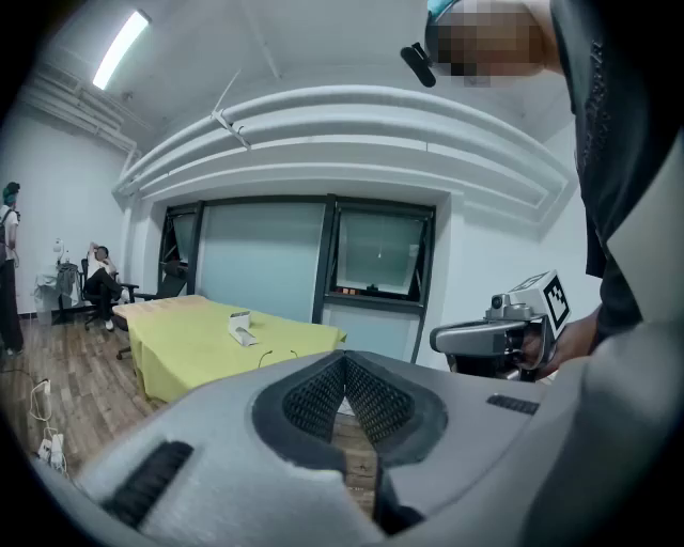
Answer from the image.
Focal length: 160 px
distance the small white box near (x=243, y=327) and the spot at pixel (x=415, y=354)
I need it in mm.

Roughly 1338 mm

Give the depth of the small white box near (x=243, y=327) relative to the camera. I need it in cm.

Roughly 79.8 cm

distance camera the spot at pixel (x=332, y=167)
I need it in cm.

Roughly 107.5 cm

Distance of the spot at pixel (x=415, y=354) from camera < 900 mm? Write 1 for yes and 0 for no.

0

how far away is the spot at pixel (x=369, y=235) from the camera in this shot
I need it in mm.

Roughly 1488 mm

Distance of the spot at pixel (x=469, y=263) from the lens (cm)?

Roughly 92.7 cm

